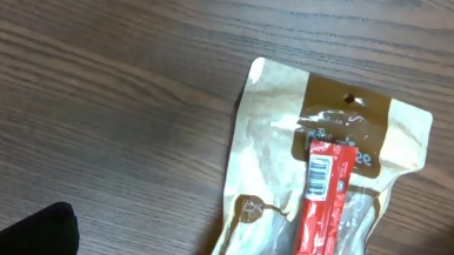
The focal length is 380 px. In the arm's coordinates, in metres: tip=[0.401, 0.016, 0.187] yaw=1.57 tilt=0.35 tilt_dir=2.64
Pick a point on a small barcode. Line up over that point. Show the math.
Small barcode: pixel (319, 174)
Spot straight below the gripper: (226, 95)
Error right in the image ≈ 0.061 m
Error up in the image ≈ -0.050 m
Image right, in the arm's axes = (cos(yaw), sin(yaw)) = (cos(1.57), sin(1.57)) = (0.001, 1.000)
Image up, in the arm's axes = (-sin(yaw), cos(yaw)) = (-1.000, 0.001)
Move = error right * image right + error up * image up = 0.061 * (0.001, 1.000) + (-0.050) * (-1.000, 0.001) = (0.050, 0.061) m
New position = tip + move = (0.401, 0.016) + (0.050, 0.061) = (0.451, 0.077) m
Length of the move = sqrt(0.050^2 + 0.061^2) = 0.079 m
Lined up already (within 0.02 m)? 0.079 >= 0.02, so no
